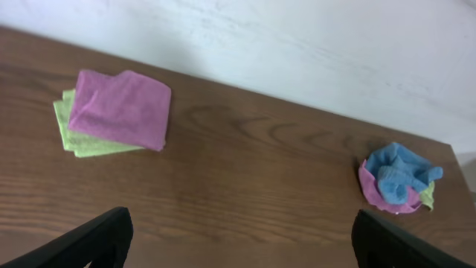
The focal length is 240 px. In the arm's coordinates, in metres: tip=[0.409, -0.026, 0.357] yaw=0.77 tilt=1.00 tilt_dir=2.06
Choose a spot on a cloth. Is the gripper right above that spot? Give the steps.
Cloth: pixel (120, 112)
Spot straight below the gripper: (148, 250)
Offset right in the image ≈ -0.087 m
Offset up in the image ≈ 0.201 m
Image right, in the arm's axes = (cos(yaw), sin(yaw)) = (cos(0.77), sin(0.77)) = (0.718, 0.696)
Image up, in the arm's axes = (-sin(yaw), cos(yaw)) = (-0.696, 0.718)
Move = offset right * image right + offset up * image up = -0.087 * (0.718, 0.696) + 0.201 * (-0.696, 0.718) = (-0.202, 0.084) m
Target = tip + move = (0.409, -0.026) + (-0.202, 0.084) = (0.207, 0.058) m
Distance to move = sqrt((-0.202)^2 + 0.084^2) = 0.219 m
Lined up (within 0.02 m)? 0.219 >= 0.02, so no
